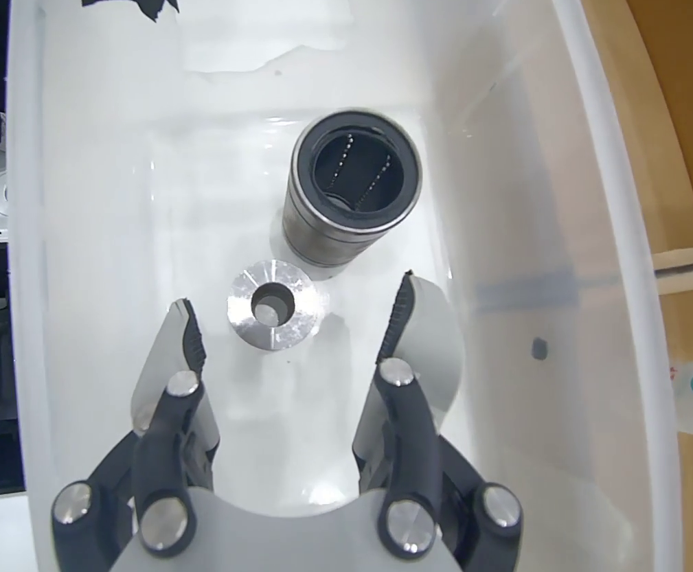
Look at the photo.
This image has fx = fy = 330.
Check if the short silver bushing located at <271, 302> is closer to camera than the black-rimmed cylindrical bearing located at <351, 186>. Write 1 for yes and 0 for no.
1
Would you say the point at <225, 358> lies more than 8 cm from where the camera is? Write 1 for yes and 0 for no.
1
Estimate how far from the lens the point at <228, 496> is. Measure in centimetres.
16.3 cm.
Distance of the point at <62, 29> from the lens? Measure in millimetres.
102 mm.
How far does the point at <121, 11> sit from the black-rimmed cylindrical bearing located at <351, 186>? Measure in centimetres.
12.0 cm.
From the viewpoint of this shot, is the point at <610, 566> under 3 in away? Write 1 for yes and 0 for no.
0
